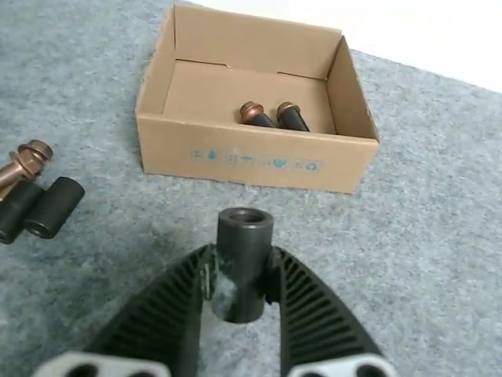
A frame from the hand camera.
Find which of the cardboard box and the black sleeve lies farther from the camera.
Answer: The cardboard box
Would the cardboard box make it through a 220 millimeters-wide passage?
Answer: Yes
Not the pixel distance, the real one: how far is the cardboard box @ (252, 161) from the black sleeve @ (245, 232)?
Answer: 119 millimeters
